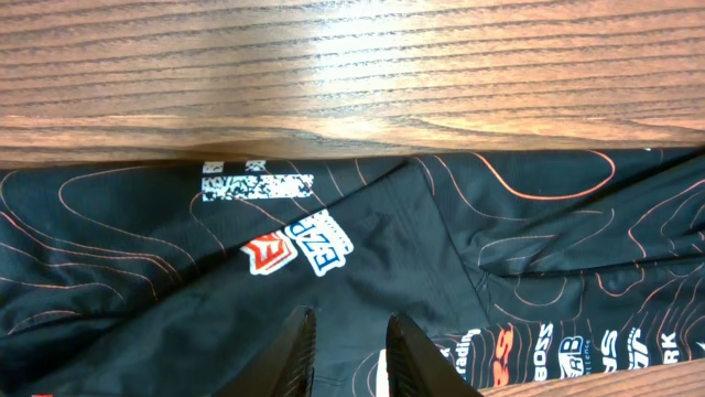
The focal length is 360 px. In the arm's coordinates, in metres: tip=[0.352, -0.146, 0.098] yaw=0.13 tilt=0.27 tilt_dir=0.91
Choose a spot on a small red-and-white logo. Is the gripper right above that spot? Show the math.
Small red-and-white logo: at (270, 249)
Spot straight below the gripper: (317, 221)
Error right in the picture ≈ -0.024 m
Error up in the picture ≈ -0.016 m
Picture right, in the arm's axes = (cos(yaw), sin(yaw)) = (cos(0.13), sin(0.13)) = (0.992, 0.130)
Picture up, in the arm's axes = (-sin(yaw), cos(yaw)) = (-0.130, 0.992)
Move = error right × picture right + error up × picture up = -0.024 × (0.992, 0.130) + (-0.016) × (-0.130, 0.992) = (-0.022, -0.019) m
Goal = tip + move = (0.352, -0.146) + (-0.022, -0.019) = (0.330, -0.165) m
Distance to move = √((-0.022)² + (-0.019)²) = 0.029 m
Lined up (within 0.02 m)? 0.029 ≥ 0.02, so no
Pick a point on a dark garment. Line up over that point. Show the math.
Dark garment: at (530, 248)
Spot straight below the gripper: (317, 221)
Error right in the picture ≈ 0.128 m
Error up in the picture ≈ -0.027 m
Picture right, in the arm's axes = (cos(yaw), sin(yaw)) = (cos(0.13), sin(0.13)) = (0.992, 0.130)
Picture up, in the arm's axes = (-sin(yaw), cos(yaw)) = (-0.130, 0.992)
Move = error right × picture right + error up × picture up = 0.128 × (0.992, 0.130) + (-0.027) × (-0.130, 0.992) = (0.130, -0.010) m
Goal = tip + move = (0.352, -0.146) + (0.130, -0.010) = (0.482, -0.156) m
Distance to move = √(0.130² + (-0.010)²) = 0.130 m
Lined up to begin with (within 0.02 m)? 0.130 ≥ 0.02, so no
